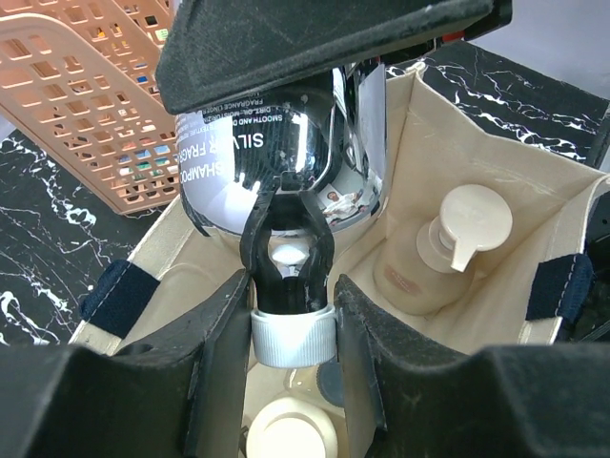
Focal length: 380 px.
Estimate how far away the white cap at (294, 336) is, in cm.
12.8
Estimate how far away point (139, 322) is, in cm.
21.8
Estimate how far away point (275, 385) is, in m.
0.35
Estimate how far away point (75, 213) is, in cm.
48.3
